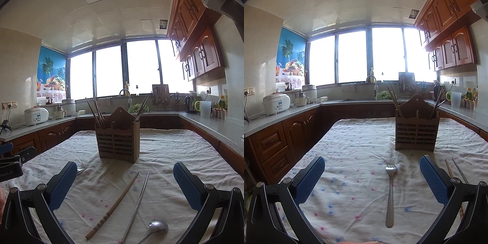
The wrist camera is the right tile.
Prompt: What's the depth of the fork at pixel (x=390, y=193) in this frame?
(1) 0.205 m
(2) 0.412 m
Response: 1

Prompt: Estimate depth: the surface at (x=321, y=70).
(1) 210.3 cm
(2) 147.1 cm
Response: 1

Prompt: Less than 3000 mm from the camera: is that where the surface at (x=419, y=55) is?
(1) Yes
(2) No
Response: 1

